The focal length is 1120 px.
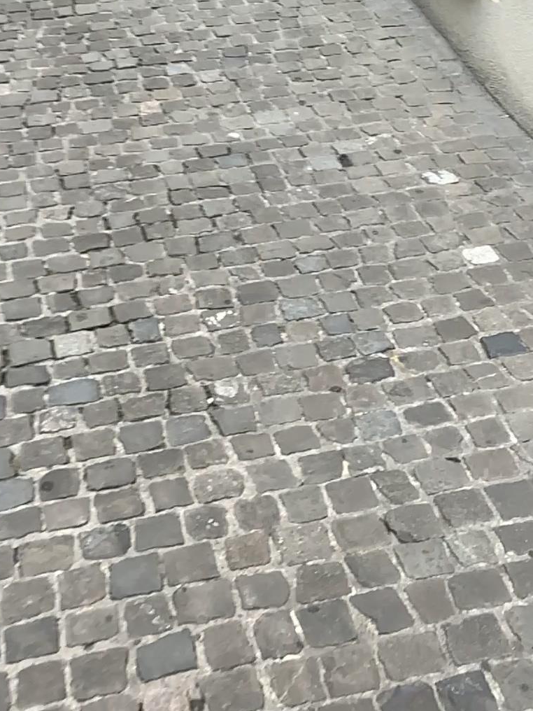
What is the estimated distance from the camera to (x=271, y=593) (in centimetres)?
204

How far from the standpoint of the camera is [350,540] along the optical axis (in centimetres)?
214

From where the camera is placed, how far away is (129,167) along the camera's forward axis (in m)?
3.53

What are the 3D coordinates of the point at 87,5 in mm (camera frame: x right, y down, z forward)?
(-767, -1498, 4712)

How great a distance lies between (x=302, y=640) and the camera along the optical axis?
6.39 ft

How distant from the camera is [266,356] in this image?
265 centimetres

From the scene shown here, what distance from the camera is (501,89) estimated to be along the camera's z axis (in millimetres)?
3859

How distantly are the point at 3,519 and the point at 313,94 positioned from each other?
7.40 feet

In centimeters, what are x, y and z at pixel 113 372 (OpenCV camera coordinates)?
(-36, 4, 262)

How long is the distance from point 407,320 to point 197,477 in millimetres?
741

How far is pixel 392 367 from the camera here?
2590 mm

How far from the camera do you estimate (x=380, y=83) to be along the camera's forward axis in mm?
4045

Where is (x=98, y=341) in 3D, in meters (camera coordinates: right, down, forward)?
(-0.41, -0.04, 2.73)

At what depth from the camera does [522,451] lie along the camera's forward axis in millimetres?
2320
